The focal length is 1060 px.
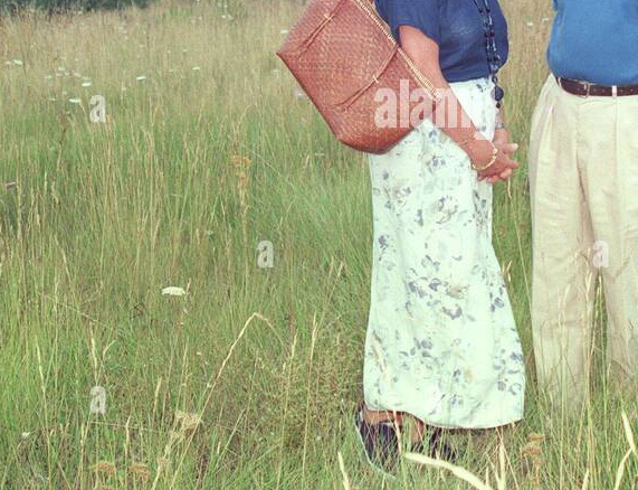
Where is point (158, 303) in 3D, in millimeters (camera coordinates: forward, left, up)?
(4345, 633, -229)

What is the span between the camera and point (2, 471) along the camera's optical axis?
3382 millimetres

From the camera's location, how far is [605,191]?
135 inches

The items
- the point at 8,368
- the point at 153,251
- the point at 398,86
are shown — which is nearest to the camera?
the point at 398,86

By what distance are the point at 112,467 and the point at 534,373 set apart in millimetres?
1598

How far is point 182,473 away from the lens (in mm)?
3138

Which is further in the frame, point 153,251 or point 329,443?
point 153,251

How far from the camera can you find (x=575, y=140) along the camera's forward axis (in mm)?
3446

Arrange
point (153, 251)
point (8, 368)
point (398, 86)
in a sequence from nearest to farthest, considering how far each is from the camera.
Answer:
point (398, 86) → point (8, 368) → point (153, 251)

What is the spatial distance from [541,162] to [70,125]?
12.0 feet

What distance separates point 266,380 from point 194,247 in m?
1.21

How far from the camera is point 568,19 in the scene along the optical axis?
337 centimetres

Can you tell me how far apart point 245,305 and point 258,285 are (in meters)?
0.23

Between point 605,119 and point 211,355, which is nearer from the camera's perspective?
point 605,119

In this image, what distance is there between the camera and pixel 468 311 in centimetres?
334

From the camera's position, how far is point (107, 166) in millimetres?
5169

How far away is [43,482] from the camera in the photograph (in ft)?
11.0

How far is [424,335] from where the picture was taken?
340 cm

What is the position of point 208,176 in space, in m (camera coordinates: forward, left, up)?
(5.48, 0.56, 0.35)

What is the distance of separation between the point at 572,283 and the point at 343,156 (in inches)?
104

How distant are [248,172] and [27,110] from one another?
2131mm

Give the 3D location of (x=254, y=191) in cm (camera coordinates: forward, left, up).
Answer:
(546, 33, 27)

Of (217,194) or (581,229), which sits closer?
(581,229)
